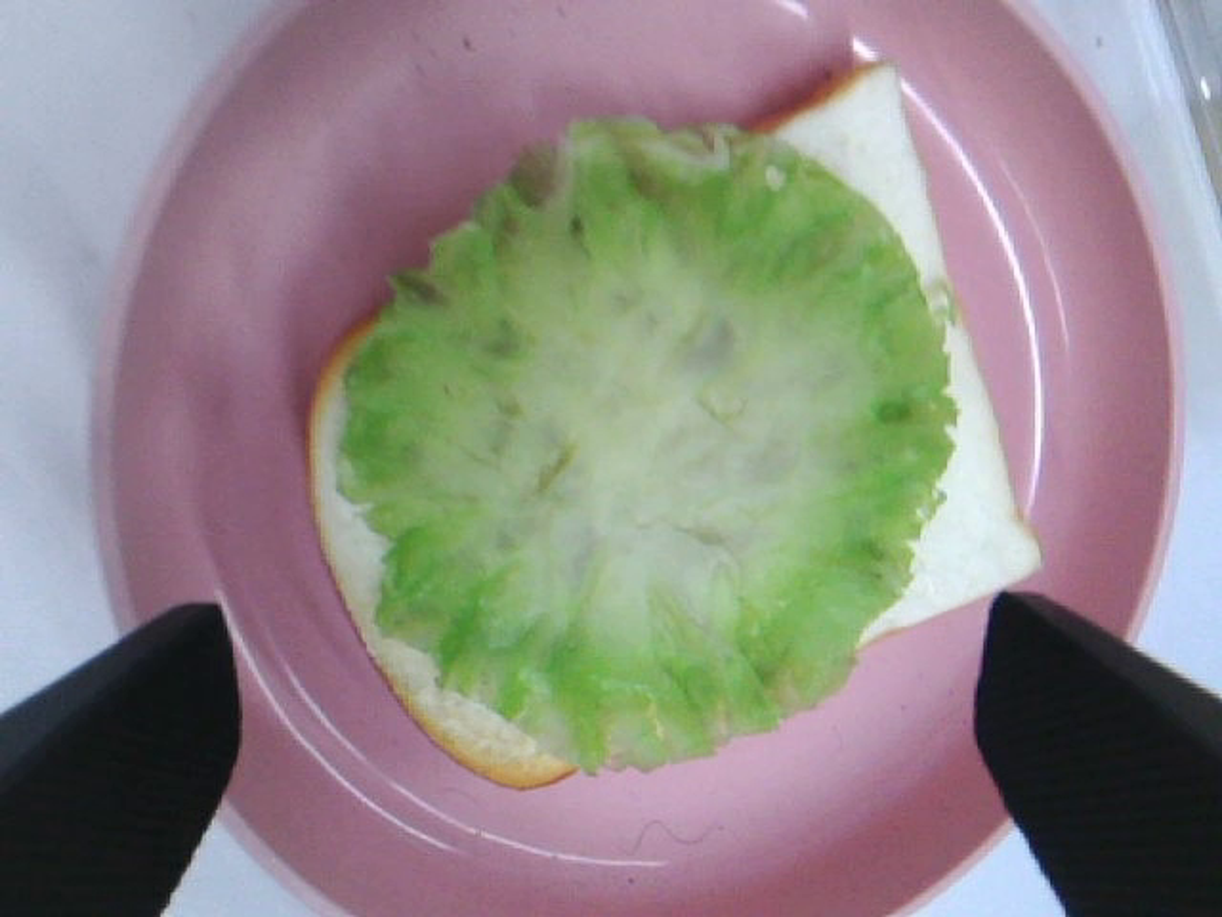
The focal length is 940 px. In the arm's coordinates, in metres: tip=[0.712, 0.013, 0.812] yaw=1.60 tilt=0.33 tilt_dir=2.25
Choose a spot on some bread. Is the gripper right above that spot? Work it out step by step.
Bread: at (974, 549)
Going straight down, the gripper lands at: (528, 548)
Gap right in the image ~ 0.095 m
Gap up in the image ~ -0.007 m
Image right, in the arm's axes = (cos(yaw), sin(yaw)) = (cos(1.60), sin(1.60)) = (-0.029, 1.000)
Image up, in the arm's axes = (-sin(yaw), cos(yaw)) = (-1.000, -0.029)
Move = gap right * image right + gap up * image up = 0.095 * (-0.029, 1.000) + (-0.007) * (-1.000, -0.029) = (0.004, 0.095) m
Target = tip + move = (0.712, 0.013) + (0.004, 0.095) = (0.716, 0.108) m
Length of the move = sqrt(0.004**2 + 0.095**2) = 0.095 m
Lined up (within 0.02 m)? 0.095 >= 0.02, so no
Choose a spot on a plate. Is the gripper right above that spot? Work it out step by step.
Plate: at (354, 128)
Going straight down, the gripper lands at: (528, 548)
Gap right in the image ~ -0.027 m
Gap up in the image ~ 0.073 m
Image right, in the arm's axes = (cos(yaw), sin(yaw)) = (cos(1.60), sin(1.60)) = (-0.029, 1.000)
Image up, in the arm's axes = (-sin(yaw), cos(yaw)) = (-1.000, -0.029)
Move = gap right * image right + gap up * image up = -0.027 * (-0.029, 1.000) + 0.073 * (-1.000, -0.029) = (-0.072, -0.029) m
Target = tip + move = (0.712, 0.013) + (-0.072, -0.029) = (0.640, -0.016) m
Length of the move = sqrt((-0.072)**2 + (-0.029)**2) = 0.078 m
Lined up (within 0.02 m)? 0.078 >= 0.02, so no
